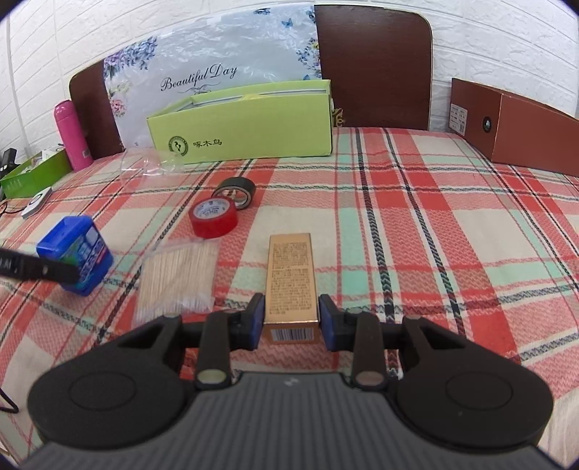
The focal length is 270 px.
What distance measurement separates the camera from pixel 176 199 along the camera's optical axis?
306 millimetres

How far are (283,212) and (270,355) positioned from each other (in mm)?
151

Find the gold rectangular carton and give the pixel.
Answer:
[291, 286]

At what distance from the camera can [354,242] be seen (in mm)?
222

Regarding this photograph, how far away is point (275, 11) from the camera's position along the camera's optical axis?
0.351 metres

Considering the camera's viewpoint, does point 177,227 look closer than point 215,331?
No

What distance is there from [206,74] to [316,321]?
50.1 cm

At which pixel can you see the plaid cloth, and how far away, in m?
(416, 235), 0.219 m

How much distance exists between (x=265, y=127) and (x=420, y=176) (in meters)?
0.210

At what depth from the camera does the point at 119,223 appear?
283mm

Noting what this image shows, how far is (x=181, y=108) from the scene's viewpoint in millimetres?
434

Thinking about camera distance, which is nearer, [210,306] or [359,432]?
[359,432]

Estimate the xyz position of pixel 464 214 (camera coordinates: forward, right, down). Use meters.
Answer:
(0.236, 0.180, -0.021)

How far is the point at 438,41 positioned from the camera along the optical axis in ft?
1.157

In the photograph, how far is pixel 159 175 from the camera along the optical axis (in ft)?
1.214

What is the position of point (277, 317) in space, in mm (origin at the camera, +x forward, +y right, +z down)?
(125, -6, 40)

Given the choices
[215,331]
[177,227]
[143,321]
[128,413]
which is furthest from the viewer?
[177,227]

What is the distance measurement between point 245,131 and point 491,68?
51.5 cm

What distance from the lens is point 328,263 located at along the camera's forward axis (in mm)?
206
